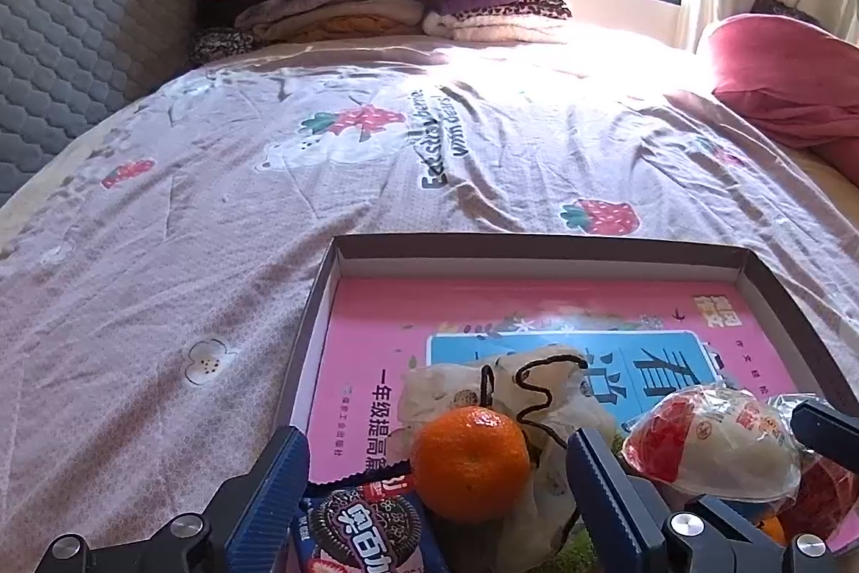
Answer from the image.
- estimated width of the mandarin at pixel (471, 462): 3.8 centimetres
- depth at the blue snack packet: 13.8 centimetres
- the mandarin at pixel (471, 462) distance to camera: 13.8 centimetres
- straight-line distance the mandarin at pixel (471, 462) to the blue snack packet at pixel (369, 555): 4.9 centimetres
